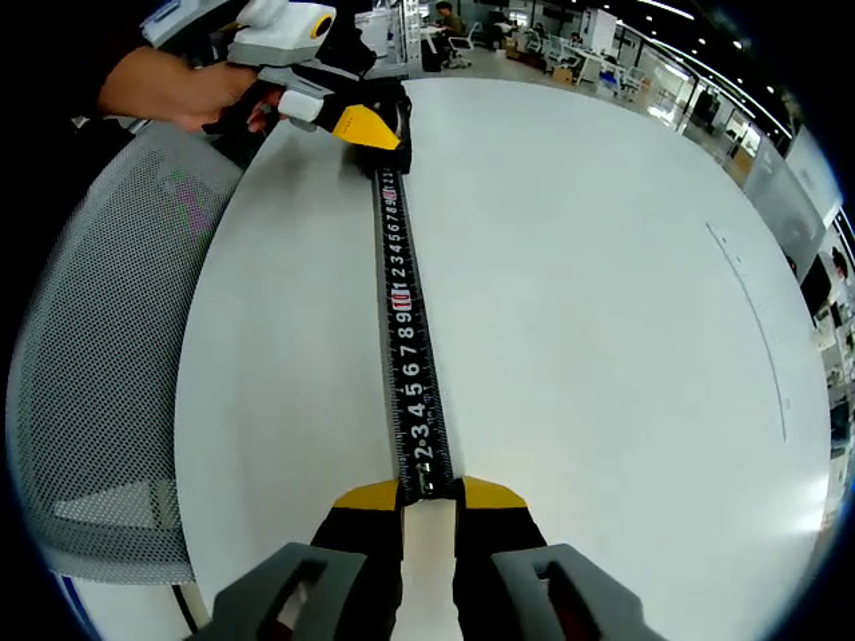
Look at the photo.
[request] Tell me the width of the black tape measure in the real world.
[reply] About 21 millimeters
